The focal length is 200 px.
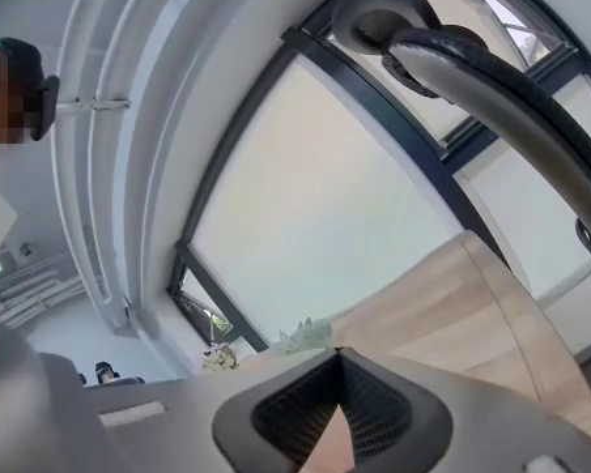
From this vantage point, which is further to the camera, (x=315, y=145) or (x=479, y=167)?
(x=315, y=145)

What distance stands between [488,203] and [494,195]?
4.1 centimetres

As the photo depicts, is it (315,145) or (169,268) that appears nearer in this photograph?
(315,145)

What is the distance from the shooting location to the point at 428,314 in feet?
0.821

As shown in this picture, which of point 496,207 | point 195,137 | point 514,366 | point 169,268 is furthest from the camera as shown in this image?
point 169,268

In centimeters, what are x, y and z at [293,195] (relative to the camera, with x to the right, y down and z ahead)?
(-1.3, -20.9, 101.4)

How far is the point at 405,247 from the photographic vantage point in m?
0.771

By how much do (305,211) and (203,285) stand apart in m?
1.161

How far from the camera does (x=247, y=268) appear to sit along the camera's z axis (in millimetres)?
1367

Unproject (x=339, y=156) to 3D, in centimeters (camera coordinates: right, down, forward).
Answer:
(18.1, -35.8, 83.3)

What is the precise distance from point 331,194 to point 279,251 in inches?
18.45

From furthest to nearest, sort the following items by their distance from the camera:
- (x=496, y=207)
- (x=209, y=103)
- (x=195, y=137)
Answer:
(x=195, y=137) > (x=209, y=103) > (x=496, y=207)

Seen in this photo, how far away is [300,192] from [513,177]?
934 millimetres

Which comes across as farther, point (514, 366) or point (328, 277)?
point (328, 277)

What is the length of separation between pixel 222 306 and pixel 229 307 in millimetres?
58

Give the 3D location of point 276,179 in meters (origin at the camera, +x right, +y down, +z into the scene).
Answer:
(-0.103, -0.296, 1.044)

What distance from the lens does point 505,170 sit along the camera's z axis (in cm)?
46.0

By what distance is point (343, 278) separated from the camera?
3.244ft

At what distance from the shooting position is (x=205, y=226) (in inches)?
59.10

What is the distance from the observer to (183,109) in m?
0.796

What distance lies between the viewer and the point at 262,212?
1.158m

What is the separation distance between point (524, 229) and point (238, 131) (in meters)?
1.458

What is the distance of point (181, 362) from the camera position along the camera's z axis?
7.456ft
